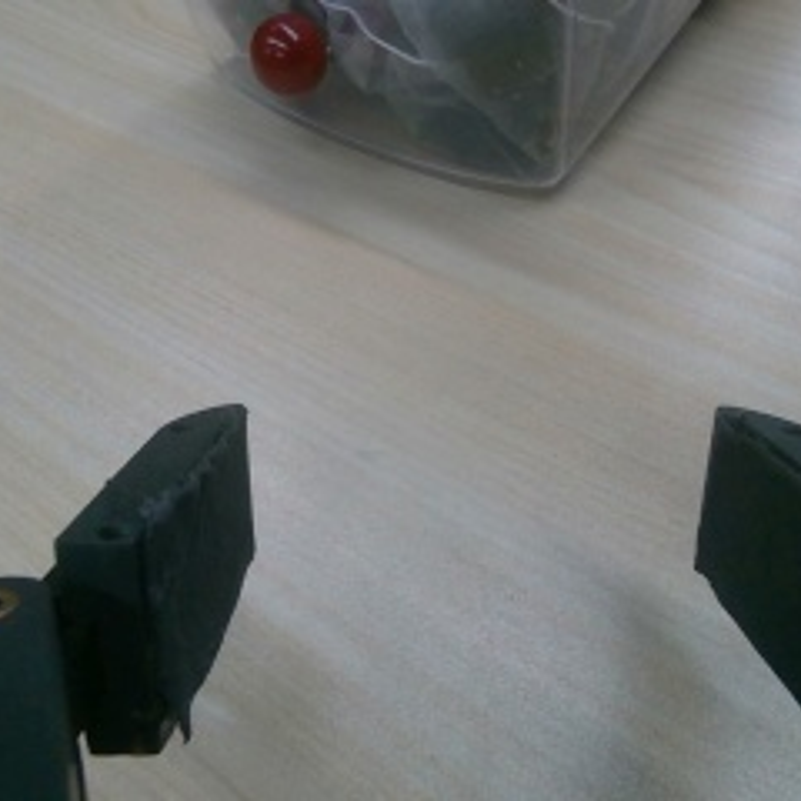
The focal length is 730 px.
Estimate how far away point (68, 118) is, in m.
0.21
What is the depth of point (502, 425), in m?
0.14
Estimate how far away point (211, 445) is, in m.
0.09
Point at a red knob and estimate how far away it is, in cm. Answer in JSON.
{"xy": [288, 41], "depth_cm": 15.8}
